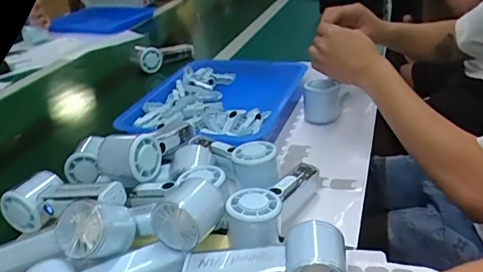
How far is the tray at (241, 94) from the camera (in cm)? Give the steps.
Edge pixels: (114, 119), (283, 127)
Actual span ≈ 31.5 cm
Apparent span = sqrt((283 - 114)^2 + (127 - 119)^2) = 169 px
Focal length ≈ 450 px
Distance from the camera = focal length * actual span / apparent span = 450 * 31.5 / 169 = 83.9 cm
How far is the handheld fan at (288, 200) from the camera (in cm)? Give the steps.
Edge pixels: (227, 227), (318, 186)
Actual span ≈ 11.4 cm
Apparent span = sqrt((318 - 227)^2 + (227 - 186)^2) = 100 px
Distance from the camera = focal length * actual span / apparent span = 450 * 11.4 / 100 = 51.3 cm
